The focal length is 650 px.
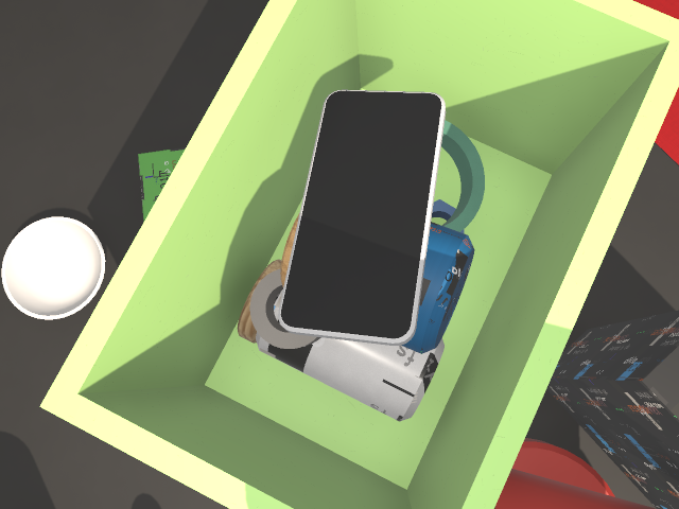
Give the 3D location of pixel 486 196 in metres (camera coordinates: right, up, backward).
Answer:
(0.120, 0.047, -0.523)

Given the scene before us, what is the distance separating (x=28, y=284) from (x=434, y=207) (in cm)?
33.1

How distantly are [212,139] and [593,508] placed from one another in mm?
278

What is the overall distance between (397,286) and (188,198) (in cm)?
11.1

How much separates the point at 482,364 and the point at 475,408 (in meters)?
0.058

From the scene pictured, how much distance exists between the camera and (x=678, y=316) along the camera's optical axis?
338 millimetres

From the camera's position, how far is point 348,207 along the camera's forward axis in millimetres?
351

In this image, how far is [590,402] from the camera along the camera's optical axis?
1.339 feet

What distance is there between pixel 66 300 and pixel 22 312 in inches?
1.25

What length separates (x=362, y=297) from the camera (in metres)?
0.329

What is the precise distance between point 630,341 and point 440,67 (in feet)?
0.722

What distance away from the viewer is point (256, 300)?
1.409 ft

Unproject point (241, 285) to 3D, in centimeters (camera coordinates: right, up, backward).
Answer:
(-7.2, -2.3, -47.7)

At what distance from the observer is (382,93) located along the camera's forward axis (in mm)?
375

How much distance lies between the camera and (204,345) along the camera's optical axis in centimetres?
45.6

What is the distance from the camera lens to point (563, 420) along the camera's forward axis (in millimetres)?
491

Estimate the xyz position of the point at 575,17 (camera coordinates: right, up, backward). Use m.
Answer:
(0.122, 0.122, -0.328)

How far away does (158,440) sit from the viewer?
0.290 m
